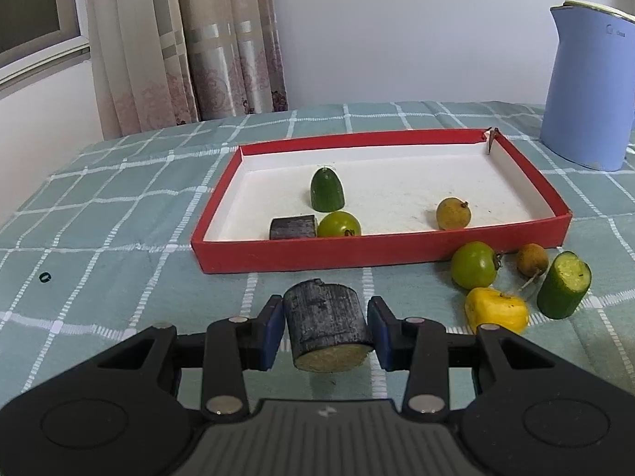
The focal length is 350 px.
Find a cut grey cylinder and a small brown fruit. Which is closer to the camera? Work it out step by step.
Cut grey cylinder: at (328, 329), depth ≈ 12.0 cm
Small brown fruit: at (532, 260), depth ≈ 22.5 cm
Comparison: 12.0 < 22.5
Closer: cut grey cylinder
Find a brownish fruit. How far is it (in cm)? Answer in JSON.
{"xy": [453, 212], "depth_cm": 27.6}
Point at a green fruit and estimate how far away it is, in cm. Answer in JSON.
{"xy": [476, 264], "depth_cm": 22.0}
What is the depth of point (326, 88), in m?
1.25
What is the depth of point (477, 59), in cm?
104.8
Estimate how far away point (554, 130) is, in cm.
40.6
